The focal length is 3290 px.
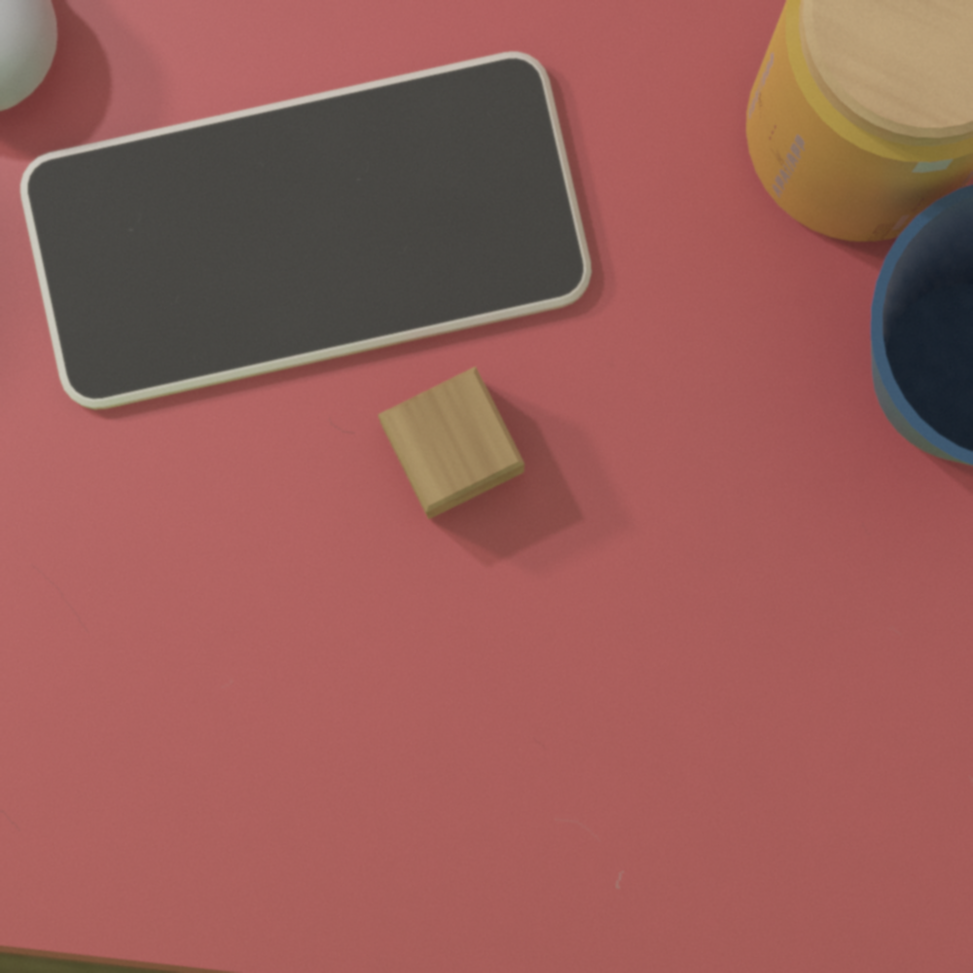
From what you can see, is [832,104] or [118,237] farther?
[118,237]

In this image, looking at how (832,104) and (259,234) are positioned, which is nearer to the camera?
(832,104)

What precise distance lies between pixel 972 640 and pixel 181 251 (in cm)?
24.5

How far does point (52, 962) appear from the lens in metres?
1.73

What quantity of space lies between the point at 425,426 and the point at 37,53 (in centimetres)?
14.7

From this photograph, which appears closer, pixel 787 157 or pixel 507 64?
pixel 787 157

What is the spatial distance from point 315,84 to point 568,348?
0.10m

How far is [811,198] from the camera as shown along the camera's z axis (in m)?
0.88

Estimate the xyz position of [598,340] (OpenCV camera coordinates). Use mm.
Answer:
(31, -41, 920)

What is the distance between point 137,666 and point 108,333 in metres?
0.09

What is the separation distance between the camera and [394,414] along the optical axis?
88.9 centimetres

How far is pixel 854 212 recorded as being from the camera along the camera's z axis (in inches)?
34.34

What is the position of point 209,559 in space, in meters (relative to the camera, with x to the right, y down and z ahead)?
(-0.077, 0.020, 0.915)

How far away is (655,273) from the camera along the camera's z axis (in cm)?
92.1

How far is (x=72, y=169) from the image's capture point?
916 millimetres

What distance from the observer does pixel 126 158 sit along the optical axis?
0.92 meters

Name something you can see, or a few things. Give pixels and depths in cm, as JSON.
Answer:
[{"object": "block", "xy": [451, 443], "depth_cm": 88.8}]

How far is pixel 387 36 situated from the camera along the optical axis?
927 mm
